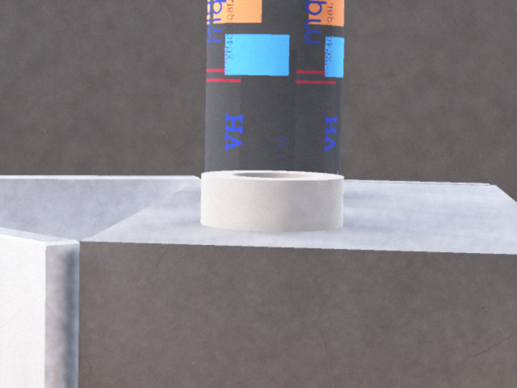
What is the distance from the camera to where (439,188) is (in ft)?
2.41

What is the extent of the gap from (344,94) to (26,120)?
87.8 cm

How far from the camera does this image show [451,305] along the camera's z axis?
1.468 ft

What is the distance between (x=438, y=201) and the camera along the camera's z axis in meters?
0.65

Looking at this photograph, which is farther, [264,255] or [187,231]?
[187,231]

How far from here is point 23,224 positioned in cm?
76.1

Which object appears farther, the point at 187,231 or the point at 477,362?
the point at 187,231

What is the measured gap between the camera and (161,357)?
0.46 meters

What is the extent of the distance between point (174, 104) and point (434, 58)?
27.95 inches

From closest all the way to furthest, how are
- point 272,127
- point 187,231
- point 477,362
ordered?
1. point 477,362
2. point 187,231
3. point 272,127

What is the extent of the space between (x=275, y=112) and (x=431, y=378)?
0.22 metres

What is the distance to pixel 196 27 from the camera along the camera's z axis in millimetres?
3674

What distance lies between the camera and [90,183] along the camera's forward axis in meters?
0.77

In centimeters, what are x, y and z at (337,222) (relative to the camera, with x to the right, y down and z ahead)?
(3.0, 1.1, 51.7)

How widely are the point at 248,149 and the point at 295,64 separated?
4.6cm

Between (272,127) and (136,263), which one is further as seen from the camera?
(272,127)

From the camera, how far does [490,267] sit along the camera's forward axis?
17.53 inches

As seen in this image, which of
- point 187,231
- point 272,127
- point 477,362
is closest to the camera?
point 477,362

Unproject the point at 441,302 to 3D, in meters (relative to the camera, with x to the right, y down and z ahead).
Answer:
(0.060, 0.036, 0.448)

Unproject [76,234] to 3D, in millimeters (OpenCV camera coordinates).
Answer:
(-103, 23, 769)

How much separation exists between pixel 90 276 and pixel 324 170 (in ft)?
0.73

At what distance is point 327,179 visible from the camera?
513 mm
